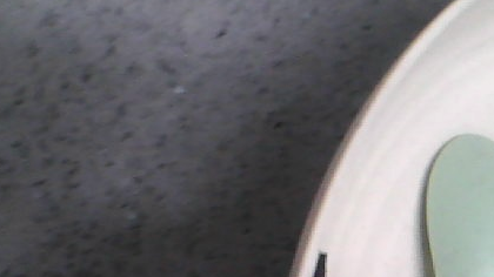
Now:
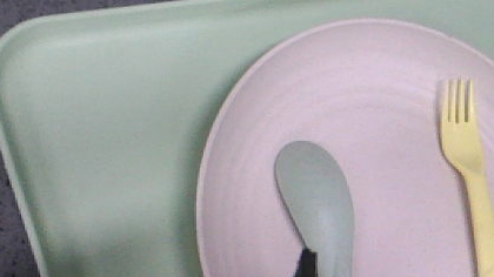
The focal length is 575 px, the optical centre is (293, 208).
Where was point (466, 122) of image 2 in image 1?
out of view
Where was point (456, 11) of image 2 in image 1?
out of view
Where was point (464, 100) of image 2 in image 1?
out of view
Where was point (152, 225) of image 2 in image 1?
out of view
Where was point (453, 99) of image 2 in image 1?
out of view
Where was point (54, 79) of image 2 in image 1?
out of view
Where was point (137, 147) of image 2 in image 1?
out of view
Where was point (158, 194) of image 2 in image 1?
out of view
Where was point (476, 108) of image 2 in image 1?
out of view
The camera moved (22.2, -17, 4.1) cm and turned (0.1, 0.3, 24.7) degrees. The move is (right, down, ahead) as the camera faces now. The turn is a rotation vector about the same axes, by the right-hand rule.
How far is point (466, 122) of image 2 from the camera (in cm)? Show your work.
In image 1: out of view, so can't triangulate
Depth by eye ≈ 33.6 cm
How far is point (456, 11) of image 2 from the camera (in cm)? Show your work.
In image 1: out of view, so can't triangulate
Depth by eye ≈ 37.3 cm
